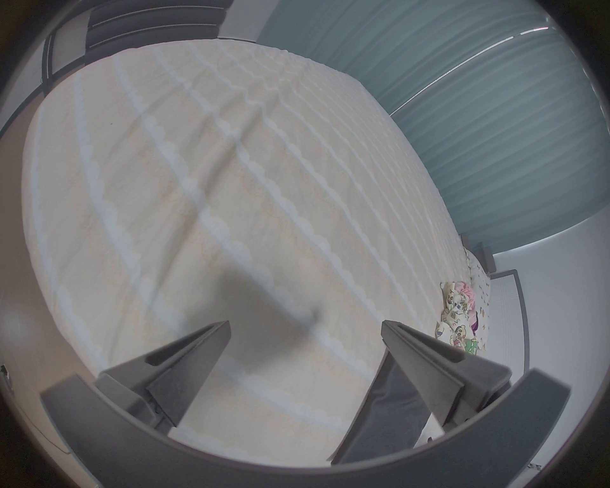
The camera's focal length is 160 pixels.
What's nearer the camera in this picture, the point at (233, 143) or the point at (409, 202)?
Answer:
The point at (233, 143).
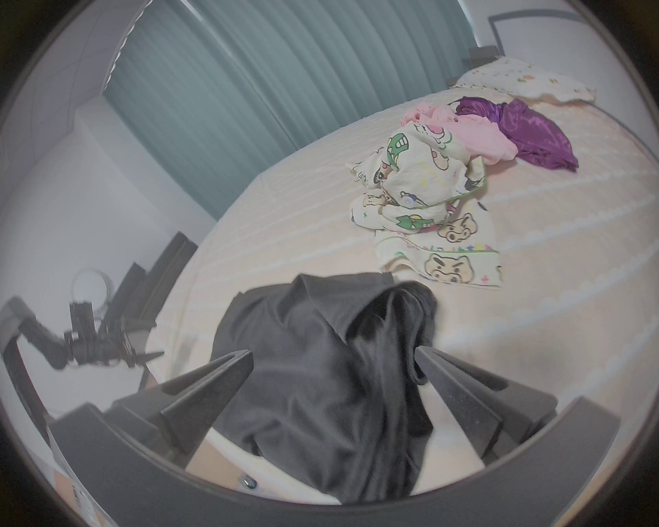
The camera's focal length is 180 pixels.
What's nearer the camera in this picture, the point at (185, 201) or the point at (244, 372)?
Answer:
The point at (244, 372).
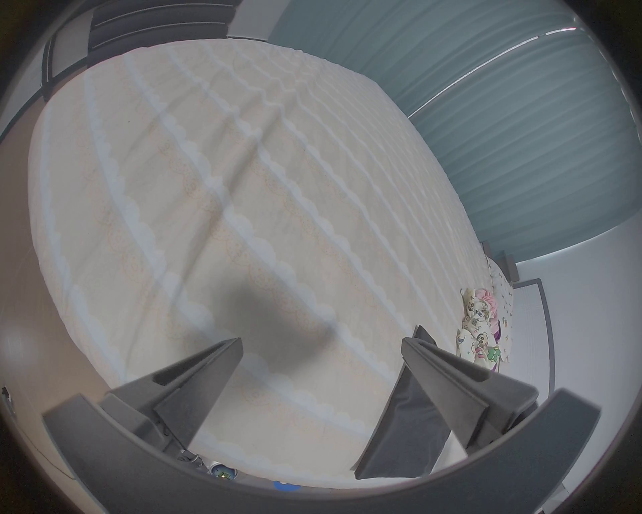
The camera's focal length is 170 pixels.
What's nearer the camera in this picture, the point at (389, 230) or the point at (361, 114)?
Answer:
The point at (389, 230).
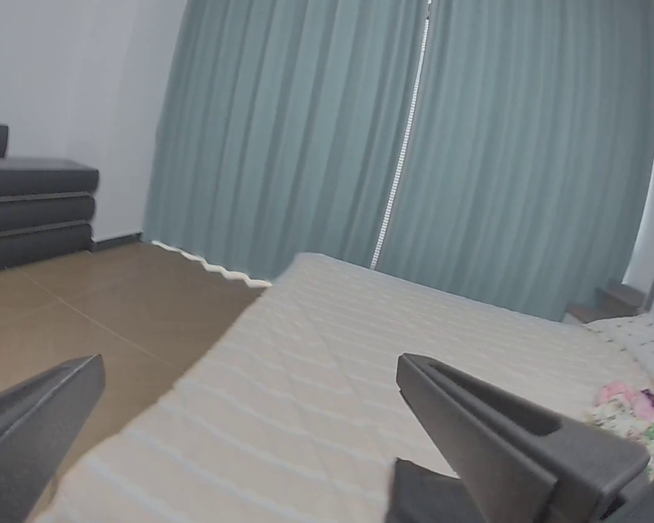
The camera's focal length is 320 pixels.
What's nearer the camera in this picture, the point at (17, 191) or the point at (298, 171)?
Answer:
The point at (17, 191).
